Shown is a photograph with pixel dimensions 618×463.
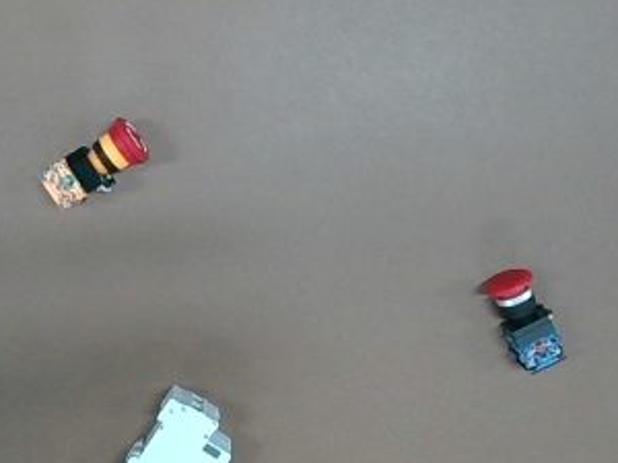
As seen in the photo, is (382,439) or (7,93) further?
(382,439)

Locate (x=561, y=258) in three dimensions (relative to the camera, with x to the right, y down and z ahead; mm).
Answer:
(204, 22, 656)

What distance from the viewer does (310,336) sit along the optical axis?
25.46 inches

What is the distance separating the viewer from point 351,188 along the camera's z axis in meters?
0.635

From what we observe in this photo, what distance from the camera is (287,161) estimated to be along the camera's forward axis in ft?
2.060

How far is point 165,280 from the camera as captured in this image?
2.070ft

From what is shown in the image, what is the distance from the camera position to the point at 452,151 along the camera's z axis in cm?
63.8

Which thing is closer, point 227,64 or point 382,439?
point 227,64

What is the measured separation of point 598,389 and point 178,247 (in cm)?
36.8

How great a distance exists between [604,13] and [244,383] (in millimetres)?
409

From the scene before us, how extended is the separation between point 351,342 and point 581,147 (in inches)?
9.52

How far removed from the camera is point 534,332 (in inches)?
24.91

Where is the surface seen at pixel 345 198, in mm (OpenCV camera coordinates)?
(28, -26, 635)

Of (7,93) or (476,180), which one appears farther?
(476,180)

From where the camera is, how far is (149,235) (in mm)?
626

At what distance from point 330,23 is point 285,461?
0.356 m

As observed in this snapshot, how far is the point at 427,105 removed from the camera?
2.073 ft

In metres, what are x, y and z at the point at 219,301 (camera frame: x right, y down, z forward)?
(-0.072, 0.056, 0.637)

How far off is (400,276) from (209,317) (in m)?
0.158

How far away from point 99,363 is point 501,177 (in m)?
0.354

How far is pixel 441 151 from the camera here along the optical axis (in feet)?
2.090
